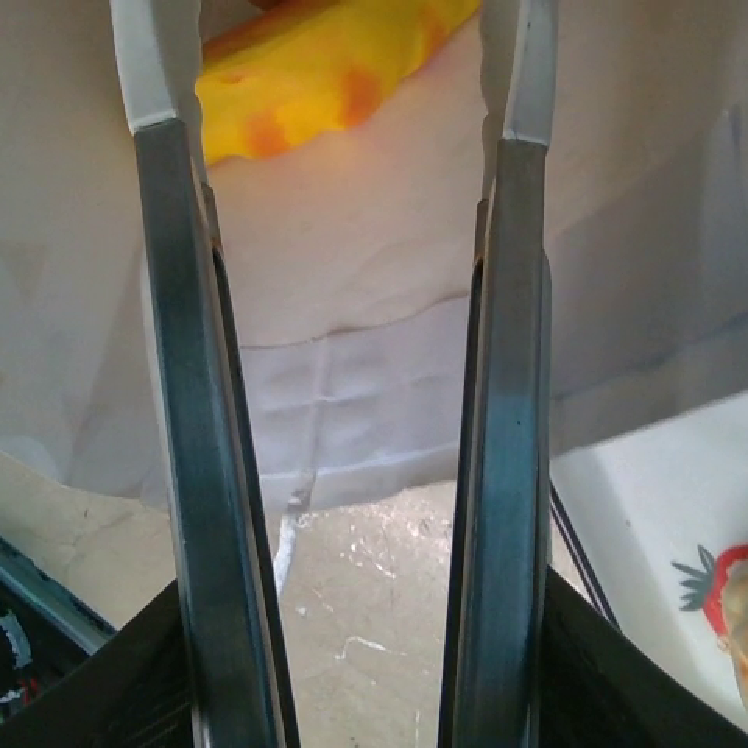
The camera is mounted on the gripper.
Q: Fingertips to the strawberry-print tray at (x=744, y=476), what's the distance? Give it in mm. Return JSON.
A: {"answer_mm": 185}
